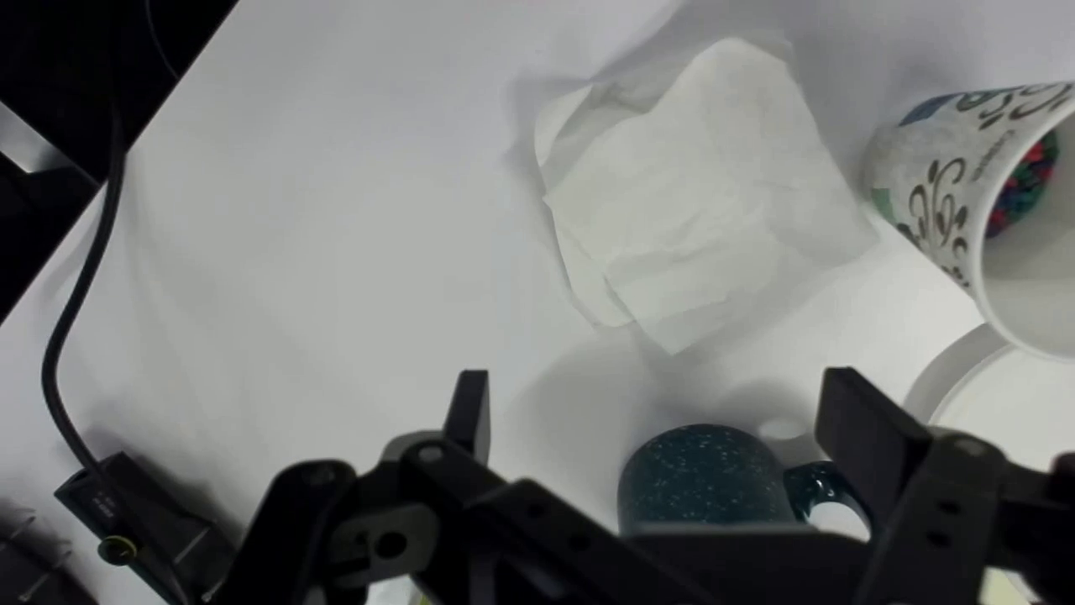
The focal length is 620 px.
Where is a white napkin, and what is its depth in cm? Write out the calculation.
Location: (700, 198)
Opposite edges: (562, 256), (814, 125)
Apparent size = √((814 - 562)² + (256 - 125)²) = 284 px
Actual size ≈ 12.9 cm
Depth = focal length · actual size / apparent size = 620 · 12.9 / 284 = 28.2 cm
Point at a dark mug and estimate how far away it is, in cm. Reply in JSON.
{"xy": [703, 476], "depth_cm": 28.7}
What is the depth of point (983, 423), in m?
0.338
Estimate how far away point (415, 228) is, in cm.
30.8
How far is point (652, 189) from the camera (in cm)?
29.3
